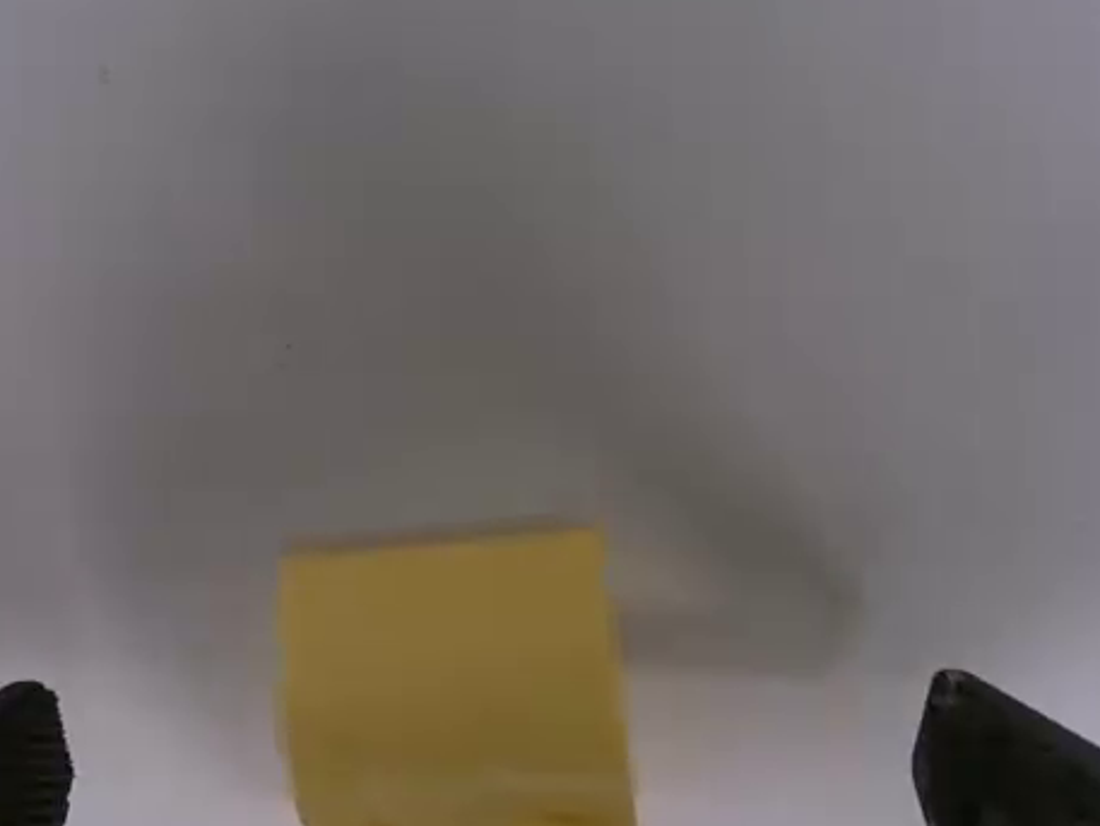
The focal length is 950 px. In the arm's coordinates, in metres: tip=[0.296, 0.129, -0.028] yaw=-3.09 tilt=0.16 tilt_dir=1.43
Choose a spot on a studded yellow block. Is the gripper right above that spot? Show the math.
Studded yellow block: pixel (460, 687)
Spot straight below the gripper: (488, 730)
Error right in the image ≈ -0.002 m
Error up in the image ≈ 0.011 m
Image right, in the arm's axes = (cos(yaw), sin(yaw)) = (cos(-3.09), sin(-3.09)) = (-0.999, -0.052)
Image up, in the arm's axes = (-sin(yaw), cos(yaw)) = (0.052, -0.999)
Move = error right · image right + error up · image up = -0.002 · (-0.999, -0.052) + 0.011 · (0.052, -0.999) = (0.003, -0.011) m
Goal = tip + move = (0.296, 0.129) + (0.003, -0.011) = (0.299, 0.118) m
Length of the move = √(0.003² + (-0.011)²) = 0.011 m
Lined up (within 0.02 m)? 0.011 < 0.02, so yes
